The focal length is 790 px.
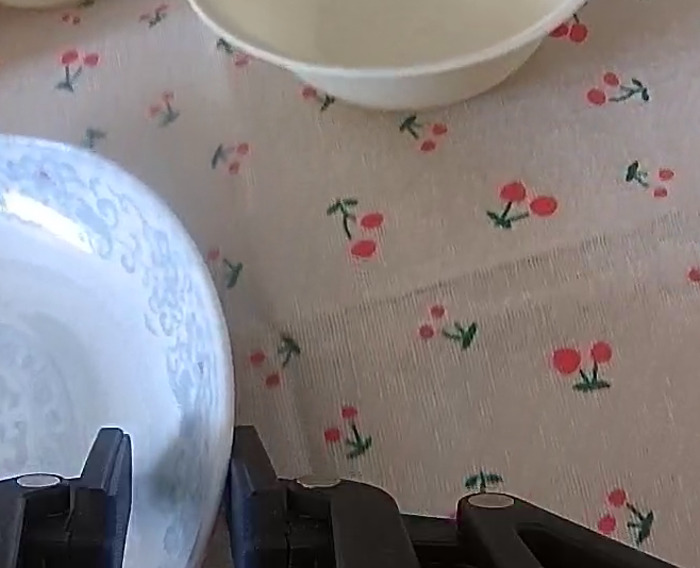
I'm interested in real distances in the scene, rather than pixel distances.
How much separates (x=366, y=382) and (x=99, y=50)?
143 millimetres

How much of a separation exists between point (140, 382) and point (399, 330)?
0.060 metres

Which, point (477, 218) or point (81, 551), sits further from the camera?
point (477, 218)

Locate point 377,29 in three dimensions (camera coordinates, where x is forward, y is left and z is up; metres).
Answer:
(0.226, -0.010, 0.074)

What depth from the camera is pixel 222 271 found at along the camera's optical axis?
0.647 feet

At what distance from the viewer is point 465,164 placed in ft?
0.663

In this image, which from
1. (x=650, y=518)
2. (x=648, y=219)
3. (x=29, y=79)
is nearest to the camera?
(x=650, y=518)

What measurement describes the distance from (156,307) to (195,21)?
11.1cm

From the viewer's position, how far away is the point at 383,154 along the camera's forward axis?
20.7cm

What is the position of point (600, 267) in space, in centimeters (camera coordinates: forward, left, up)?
(18.3, -6.0, 0.3)

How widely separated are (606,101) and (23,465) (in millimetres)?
175

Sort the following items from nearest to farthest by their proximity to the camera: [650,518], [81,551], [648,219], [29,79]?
[81,551], [650,518], [648,219], [29,79]

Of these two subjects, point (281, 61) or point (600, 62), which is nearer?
point (281, 61)

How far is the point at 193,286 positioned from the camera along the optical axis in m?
0.150

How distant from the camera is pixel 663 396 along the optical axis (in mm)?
166

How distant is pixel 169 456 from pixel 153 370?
0.027 metres

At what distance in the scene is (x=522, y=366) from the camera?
0.575ft

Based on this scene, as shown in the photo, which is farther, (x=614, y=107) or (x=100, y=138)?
(x=100, y=138)

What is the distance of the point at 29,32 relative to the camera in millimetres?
256

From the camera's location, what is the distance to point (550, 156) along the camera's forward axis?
7.84 inches

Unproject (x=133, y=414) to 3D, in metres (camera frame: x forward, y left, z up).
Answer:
(0.165, 0.046, -0.028)

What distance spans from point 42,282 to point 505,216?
0.119 meters

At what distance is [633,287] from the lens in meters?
0.179
